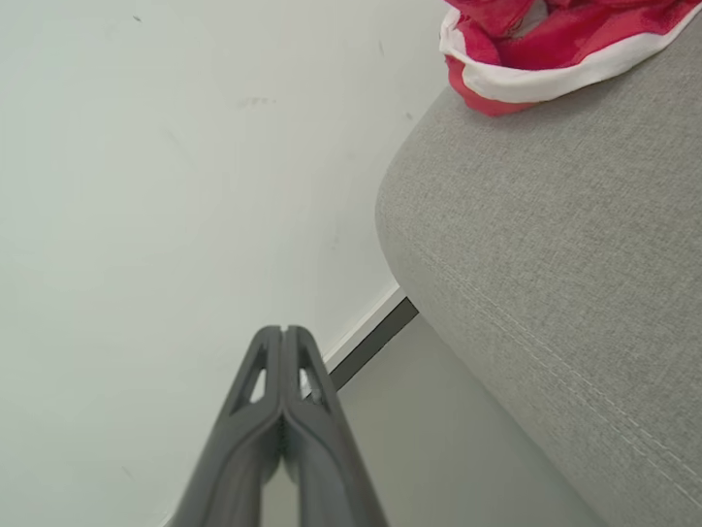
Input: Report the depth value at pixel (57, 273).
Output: The distance from the camera to pixel (57, 273) is 63.1 centimetres.
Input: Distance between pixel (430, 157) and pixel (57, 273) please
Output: The 3D distance between pixel (430, 157) and pixel (57, 273) comes to 54.6 centimetres.
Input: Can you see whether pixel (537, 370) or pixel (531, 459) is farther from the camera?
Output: Of pixel (537, 370) and pixel (531, 459), the one sitting further away is pixel (531, 459).
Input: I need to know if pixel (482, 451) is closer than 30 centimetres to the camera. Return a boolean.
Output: False
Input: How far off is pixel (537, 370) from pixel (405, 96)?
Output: Pixel (537, 370) lies at a distance from pixel (405, 96) of about 52.7 centimetres.
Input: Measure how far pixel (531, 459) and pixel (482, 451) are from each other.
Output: From pixel (531, 459) to pixel (482, 451) it is 6.5 centimetres.
